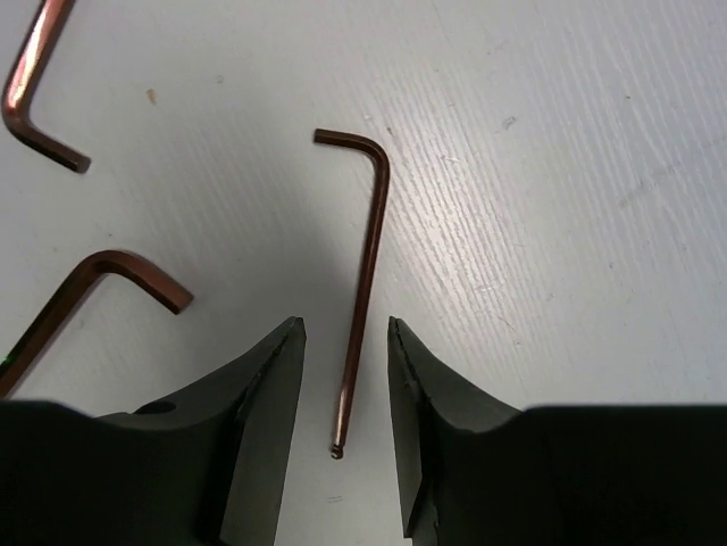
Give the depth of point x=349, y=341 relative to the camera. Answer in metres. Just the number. 0.202
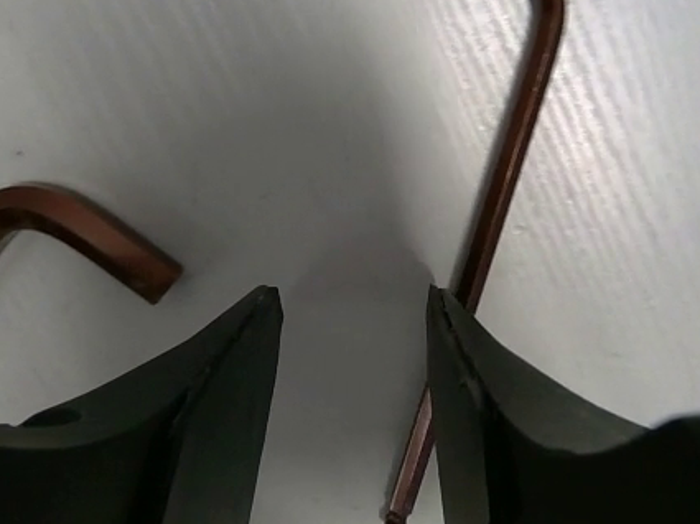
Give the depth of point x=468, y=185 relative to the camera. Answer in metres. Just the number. 0.145
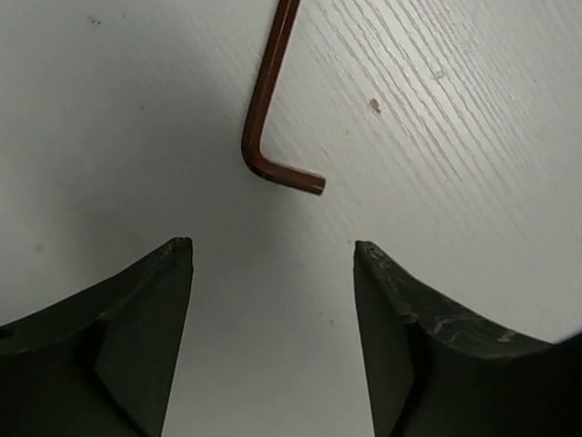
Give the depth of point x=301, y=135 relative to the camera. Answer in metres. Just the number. 0.206
